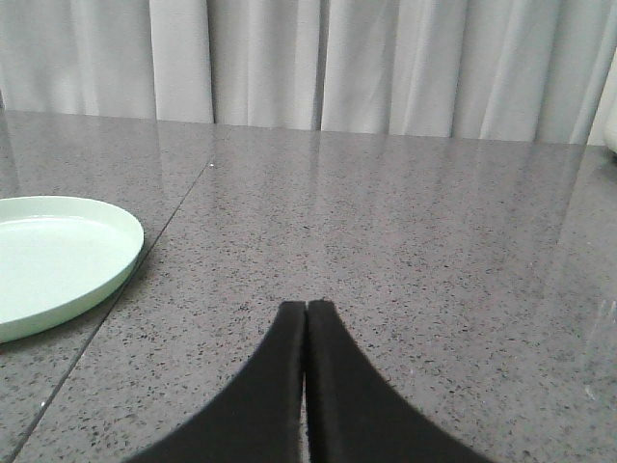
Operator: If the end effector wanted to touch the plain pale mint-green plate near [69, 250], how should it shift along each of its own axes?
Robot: 18.2 centimetres to the left / 8.8 centimetres down / 23.8 centimetres forward.
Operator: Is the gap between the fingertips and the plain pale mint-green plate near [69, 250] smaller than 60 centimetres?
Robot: Yes.
